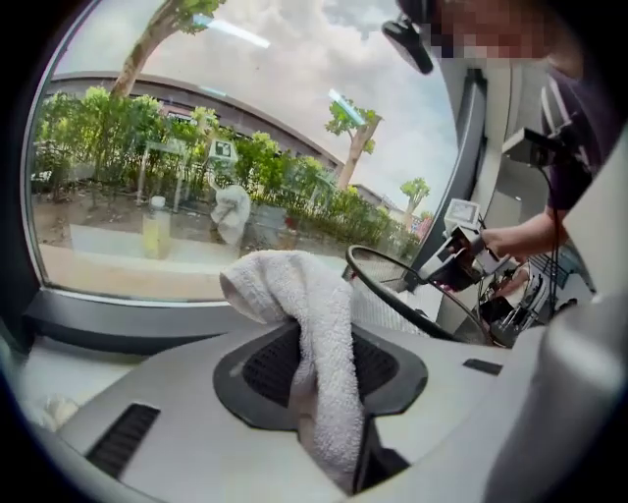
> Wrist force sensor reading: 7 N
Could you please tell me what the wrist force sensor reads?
The wrist force sensor reads 7 N.
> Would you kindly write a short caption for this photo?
A fisheye view of a pale towel at a gripper, beside a large window overlooking green shrubs and trees.
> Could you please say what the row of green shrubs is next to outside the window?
The green shrubs are next to a long, low building, which stands behind them.
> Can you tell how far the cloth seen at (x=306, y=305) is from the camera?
Approx. 90 mm.
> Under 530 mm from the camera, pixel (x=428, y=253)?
No.
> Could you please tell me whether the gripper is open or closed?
The gripper appears to be closed, with the light-coloured towel held in it.
